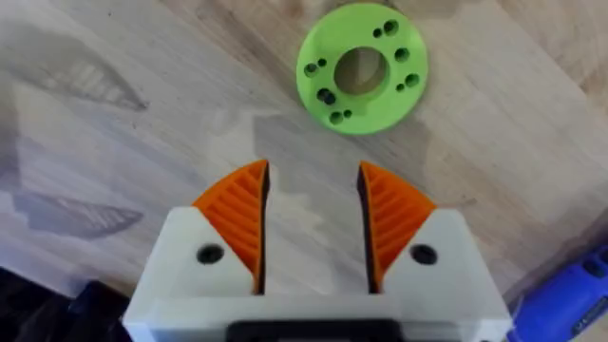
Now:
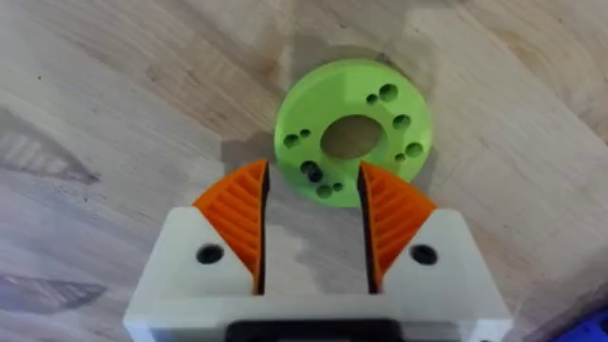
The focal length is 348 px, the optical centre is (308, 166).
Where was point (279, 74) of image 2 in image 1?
[302, 14]
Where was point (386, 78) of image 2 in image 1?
[389, 15]
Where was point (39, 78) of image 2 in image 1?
[109, 14]
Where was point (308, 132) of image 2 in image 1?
[324, 62]
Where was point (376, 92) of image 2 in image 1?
[381, 27]
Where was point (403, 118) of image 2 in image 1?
[403, 51]
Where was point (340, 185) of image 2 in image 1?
[350, 113]
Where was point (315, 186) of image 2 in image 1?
[328, 113]
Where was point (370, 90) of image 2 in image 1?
[376, 25]
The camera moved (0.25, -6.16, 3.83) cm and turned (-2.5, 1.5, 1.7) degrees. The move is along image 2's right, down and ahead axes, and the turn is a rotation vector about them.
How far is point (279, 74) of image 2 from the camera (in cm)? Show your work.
Match in image 1: (302, 14)
Lens distortion: small
Without the rotation = (302, 14) rotated by (2.5, -1.5, -1.7) degrees = (288, -4)
Disparity in y = -4 − 74 = -78 px
Pixels from centre = -4 − 166 = -170 px
Depth = (focal length × move down − pixels from centre × move ahead) ÷ disparity = (348 × (-6.16) − (-170) × 3.83) ÷ (-78) = (-2143.68 − (-651.1)) ÷ (-78) = -1492.58 ÷ (-78) = 19.1 cm
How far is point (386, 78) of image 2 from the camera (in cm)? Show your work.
Match in image 1: (389, 15)
Lens distortion: small
Without the rotation = (389, 15) rotated by (2.5, -1.5, -1.7) degrees = (376, -5)
Disparity in y = -5 − 78 = -83 px
Pixels from centre = -5 − 166 = -171 px
Depth = (focal length × move down − pixels from centre × move ahead) ÷ disparity = (348 × (-6.16) − (-171) × 3.83) ÷ (-83) = (-2143.68 − (-654.93)) ÷ (-83) = -1488.75 ÷ (-83) = 17.9 cm
